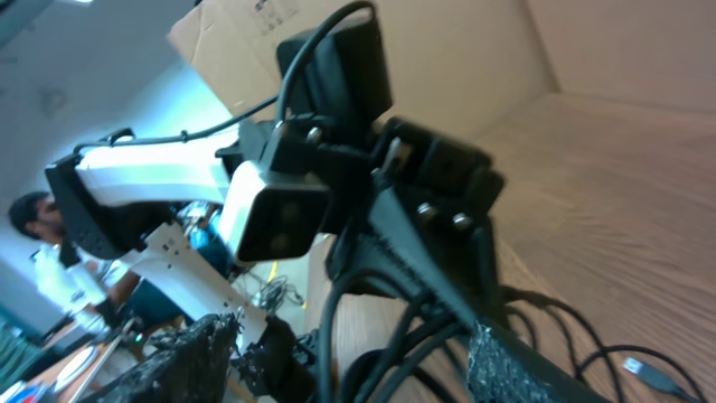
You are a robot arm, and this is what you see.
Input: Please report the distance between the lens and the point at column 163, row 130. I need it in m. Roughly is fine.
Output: 3.64 meters
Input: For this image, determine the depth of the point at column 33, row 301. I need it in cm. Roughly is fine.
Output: 385 centimeters
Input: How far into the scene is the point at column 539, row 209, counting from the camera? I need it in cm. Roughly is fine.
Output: 63 centimeters
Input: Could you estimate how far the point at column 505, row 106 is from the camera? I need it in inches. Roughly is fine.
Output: 41 inches
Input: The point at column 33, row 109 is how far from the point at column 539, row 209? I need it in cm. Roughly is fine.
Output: 448 centimeters
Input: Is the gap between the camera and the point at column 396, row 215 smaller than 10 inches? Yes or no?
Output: yes
